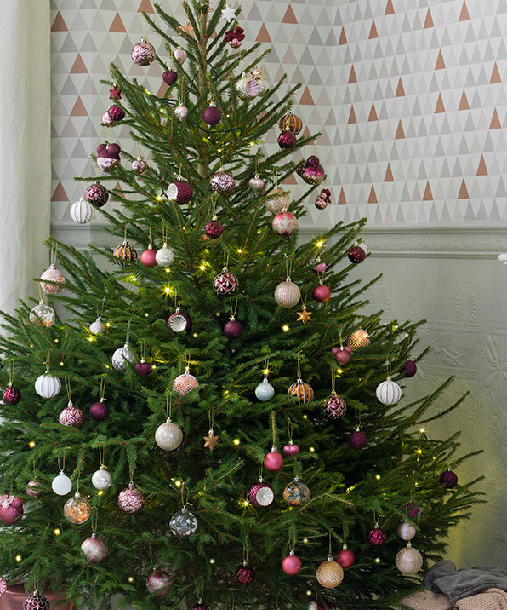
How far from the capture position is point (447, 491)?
10.8 ft

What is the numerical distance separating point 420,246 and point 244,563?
1.34 meters

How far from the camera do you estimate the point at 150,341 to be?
3038 millimetres

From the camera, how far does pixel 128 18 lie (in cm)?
402

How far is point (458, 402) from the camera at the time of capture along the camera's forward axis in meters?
3.50

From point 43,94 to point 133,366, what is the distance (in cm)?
128

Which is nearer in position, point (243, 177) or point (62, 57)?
point (243, 177)

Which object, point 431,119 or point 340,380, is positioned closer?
point 340,380

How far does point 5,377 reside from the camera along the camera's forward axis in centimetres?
329

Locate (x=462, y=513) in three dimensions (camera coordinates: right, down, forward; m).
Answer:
(0.62, 0.62, 3.59)

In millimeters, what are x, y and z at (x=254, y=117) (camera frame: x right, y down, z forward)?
(4, -504, 3335)

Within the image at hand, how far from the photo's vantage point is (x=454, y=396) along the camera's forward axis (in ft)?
12.3

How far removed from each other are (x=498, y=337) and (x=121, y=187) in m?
1.38

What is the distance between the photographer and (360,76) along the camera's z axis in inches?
167

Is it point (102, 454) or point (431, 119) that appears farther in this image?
point (431, 119)

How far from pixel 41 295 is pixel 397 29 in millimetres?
1440

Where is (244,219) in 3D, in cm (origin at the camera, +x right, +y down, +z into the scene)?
(-2, -22, 324)

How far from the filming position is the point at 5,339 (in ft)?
10.9

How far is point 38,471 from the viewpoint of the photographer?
3.08 metres

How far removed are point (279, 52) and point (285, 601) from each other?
202 cm

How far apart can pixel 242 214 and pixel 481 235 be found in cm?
79
